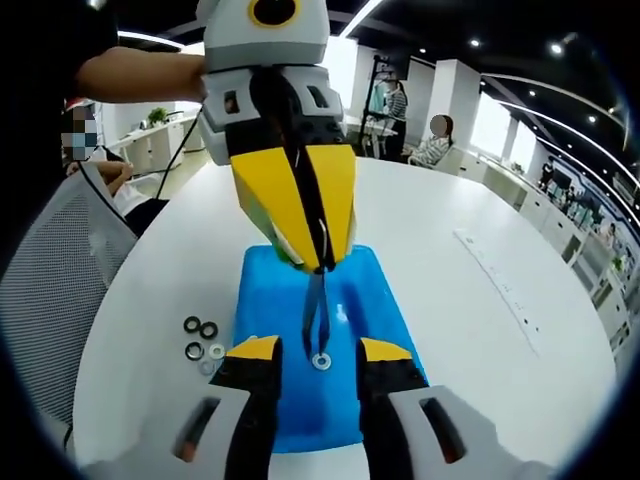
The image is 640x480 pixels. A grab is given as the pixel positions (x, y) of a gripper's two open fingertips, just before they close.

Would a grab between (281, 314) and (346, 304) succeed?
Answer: Yes

